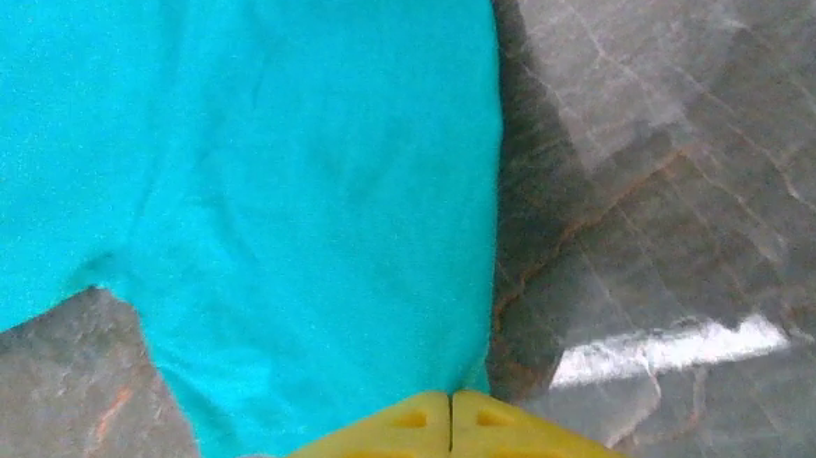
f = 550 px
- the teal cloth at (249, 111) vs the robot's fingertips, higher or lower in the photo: higher
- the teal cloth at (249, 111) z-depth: 150 mm
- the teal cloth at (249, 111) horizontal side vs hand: left
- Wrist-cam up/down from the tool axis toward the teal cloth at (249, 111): up
